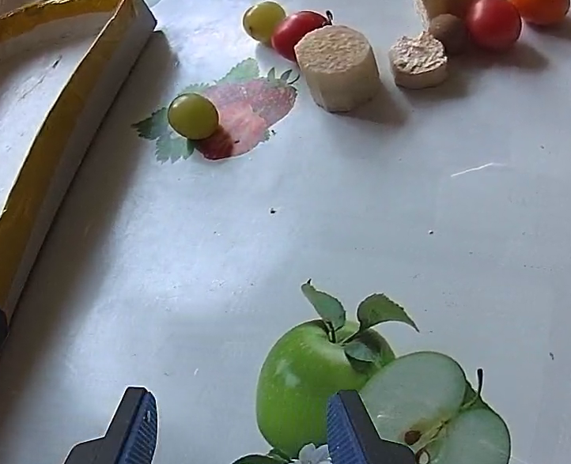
Depth to the spot at pixel [99, 260], please.
[A] 11.4 centimeters
[B] 22.9 centimeters
B

How far from the camera would you say the spot at pixel [459, 435] is?
[A] 26.2 centimeters
[B] 14.2 centimeters
B

When you look at this picture and think about how far things are from the camera, which would you say is nearer, the spot at pixel [419, 289] or the spot at pixel [93, 130]?
[A] the spot at pixel [93, 130]
[B] the spot at pixel [419, 289]
B

